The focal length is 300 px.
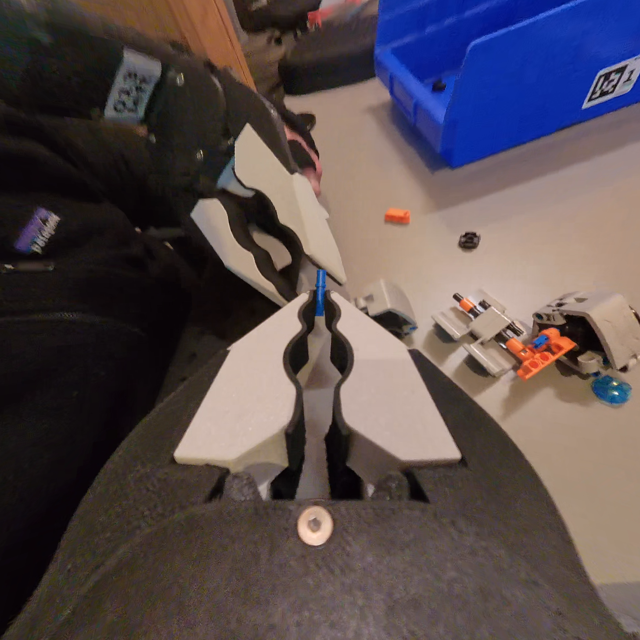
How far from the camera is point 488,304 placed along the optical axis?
0.202 m

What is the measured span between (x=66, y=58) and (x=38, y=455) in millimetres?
210

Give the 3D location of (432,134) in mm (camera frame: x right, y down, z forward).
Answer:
(105, -173, 278)

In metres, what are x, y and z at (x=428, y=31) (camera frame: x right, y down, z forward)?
(0.129, -0.342, 0.353)

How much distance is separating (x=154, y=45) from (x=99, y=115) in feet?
0.172

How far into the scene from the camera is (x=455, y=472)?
6.2cm

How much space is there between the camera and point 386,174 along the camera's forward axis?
322 mm

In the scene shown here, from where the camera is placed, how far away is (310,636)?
0.126 feet

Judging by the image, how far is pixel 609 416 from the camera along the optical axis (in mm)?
164

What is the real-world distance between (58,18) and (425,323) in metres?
0.242

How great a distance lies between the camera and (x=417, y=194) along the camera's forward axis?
294 millimetres

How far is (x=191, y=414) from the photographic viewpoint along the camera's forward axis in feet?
0.238

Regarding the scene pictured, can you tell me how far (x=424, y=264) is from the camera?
0.250m

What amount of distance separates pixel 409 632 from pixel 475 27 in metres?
0.535

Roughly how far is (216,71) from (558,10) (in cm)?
23.0

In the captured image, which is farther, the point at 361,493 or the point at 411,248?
the point at 411,248

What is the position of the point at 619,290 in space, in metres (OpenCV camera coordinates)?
(0.198, -0.019, 0.196)

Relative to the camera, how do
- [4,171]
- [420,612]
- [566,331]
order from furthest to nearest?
[4,171], [566,331], [420,612]

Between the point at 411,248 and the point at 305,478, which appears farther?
the point at 411,248

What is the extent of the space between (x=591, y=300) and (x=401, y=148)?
26.2 centimetres

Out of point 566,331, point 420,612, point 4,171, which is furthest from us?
point 4,171

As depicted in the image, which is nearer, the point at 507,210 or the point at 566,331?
the point at 566,331

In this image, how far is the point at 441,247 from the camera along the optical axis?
0.253 metres
